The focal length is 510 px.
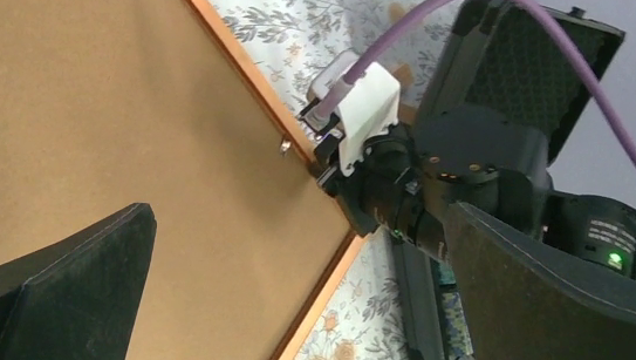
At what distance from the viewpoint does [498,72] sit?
508mm

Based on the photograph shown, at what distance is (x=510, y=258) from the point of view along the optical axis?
0.10 metres

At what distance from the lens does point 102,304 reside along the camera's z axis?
11.1 cm

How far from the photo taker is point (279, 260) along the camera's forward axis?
0.46 meters

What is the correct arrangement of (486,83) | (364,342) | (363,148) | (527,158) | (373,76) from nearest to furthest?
(527,158), (373,76), (363,148), (486,83), (364,342)

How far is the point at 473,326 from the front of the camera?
0.13 metres

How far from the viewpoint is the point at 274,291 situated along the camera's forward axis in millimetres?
456

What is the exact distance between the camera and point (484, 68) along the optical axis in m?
0.48

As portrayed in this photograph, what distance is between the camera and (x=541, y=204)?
0.30 metres

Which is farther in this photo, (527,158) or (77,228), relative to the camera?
(77,228)

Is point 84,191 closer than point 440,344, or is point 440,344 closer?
point 84,191

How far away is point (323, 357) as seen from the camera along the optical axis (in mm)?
496

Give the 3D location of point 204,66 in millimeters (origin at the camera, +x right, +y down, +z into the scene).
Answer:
(-99, -99, 430)

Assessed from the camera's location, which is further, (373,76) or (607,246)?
(373,76)

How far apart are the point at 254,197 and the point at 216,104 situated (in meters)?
0.09

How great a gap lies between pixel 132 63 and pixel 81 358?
0.33 meters

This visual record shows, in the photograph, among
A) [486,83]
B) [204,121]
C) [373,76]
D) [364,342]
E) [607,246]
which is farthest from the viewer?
[364,342]

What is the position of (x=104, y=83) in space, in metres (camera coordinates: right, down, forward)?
(-0.161, -0.072, 0.371)

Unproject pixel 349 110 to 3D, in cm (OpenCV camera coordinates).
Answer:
(2.0, -4.5, 32.7)

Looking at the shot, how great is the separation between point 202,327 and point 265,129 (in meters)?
0.18

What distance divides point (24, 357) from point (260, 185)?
37.7 centimetres

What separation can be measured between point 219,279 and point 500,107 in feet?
1.17

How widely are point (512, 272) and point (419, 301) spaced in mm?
468
